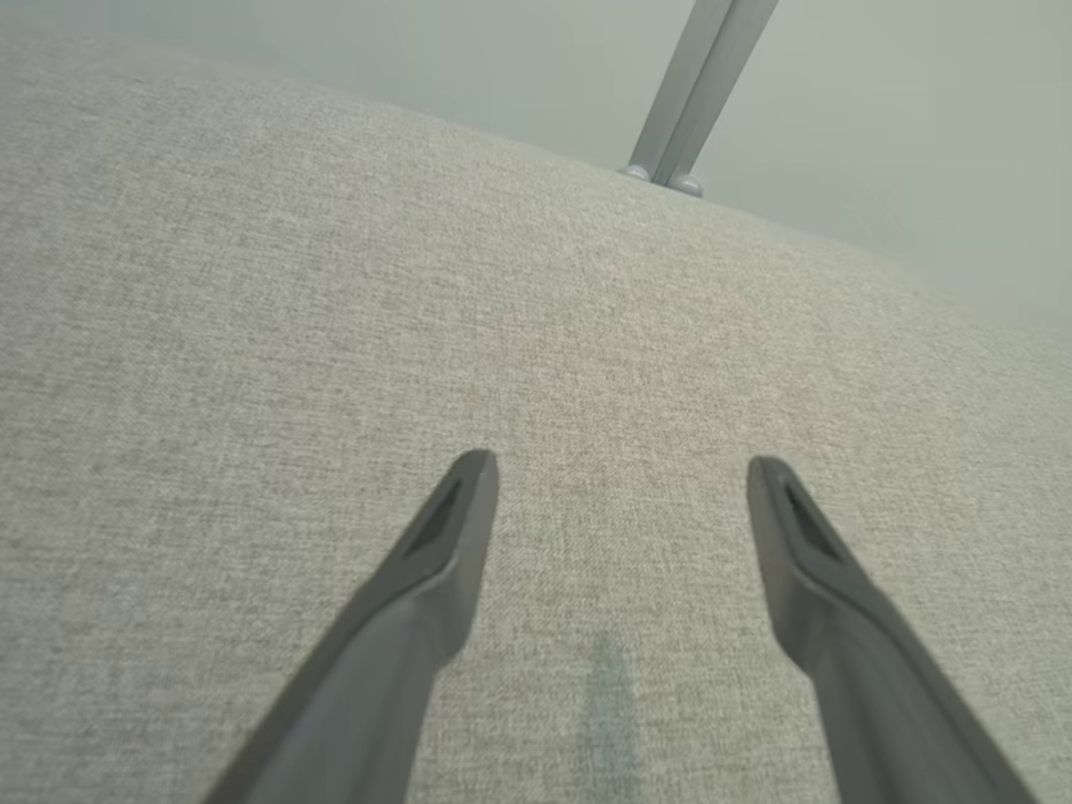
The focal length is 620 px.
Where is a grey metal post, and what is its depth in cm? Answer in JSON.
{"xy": [692, 90], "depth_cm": 54.7}
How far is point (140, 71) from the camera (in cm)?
21.1
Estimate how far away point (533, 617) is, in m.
0.134
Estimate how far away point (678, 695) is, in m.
0.135
